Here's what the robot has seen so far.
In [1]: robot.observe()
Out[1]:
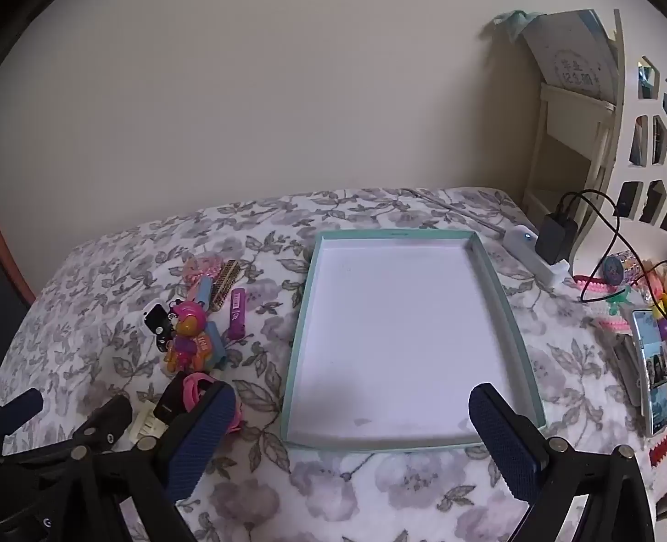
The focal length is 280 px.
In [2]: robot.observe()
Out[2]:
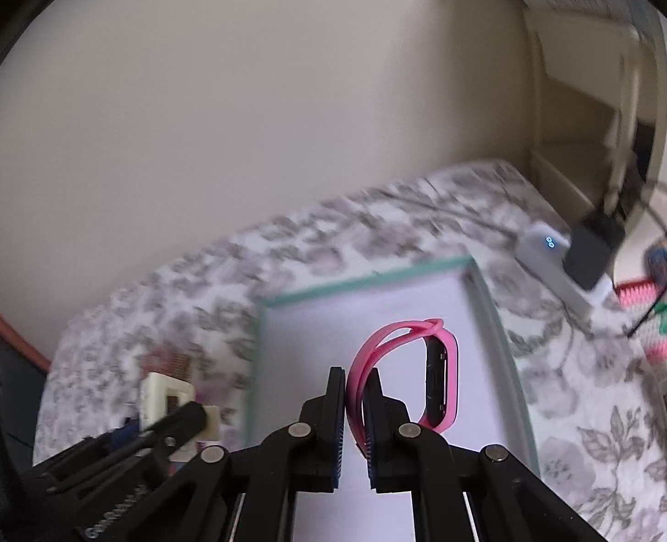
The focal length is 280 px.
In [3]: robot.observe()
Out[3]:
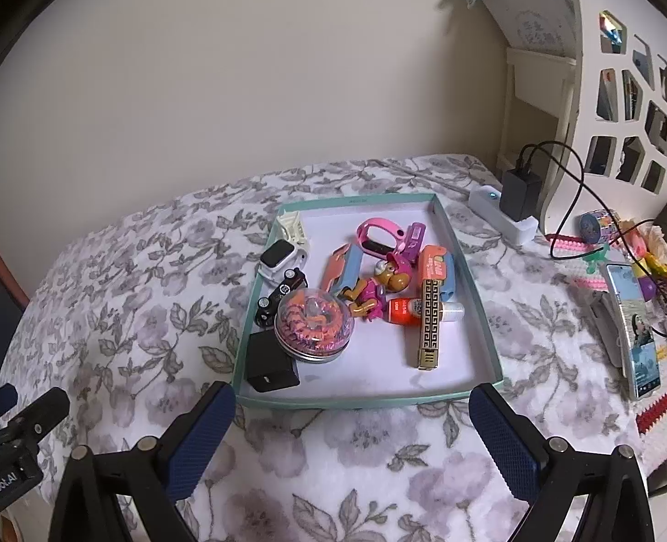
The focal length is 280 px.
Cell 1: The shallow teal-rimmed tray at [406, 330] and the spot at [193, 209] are 0.59 m apart.
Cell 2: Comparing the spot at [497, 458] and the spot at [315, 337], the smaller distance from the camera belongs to the spot at [497, 458].
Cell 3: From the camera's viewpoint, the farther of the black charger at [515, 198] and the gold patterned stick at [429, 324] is the black charger.
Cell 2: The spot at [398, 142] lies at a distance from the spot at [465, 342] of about 0.33 m.
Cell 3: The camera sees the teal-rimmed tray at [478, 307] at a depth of 0.25 m.
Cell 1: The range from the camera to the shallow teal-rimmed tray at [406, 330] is 0.30 m.
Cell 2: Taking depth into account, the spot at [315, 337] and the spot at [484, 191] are 0.31 m apart.
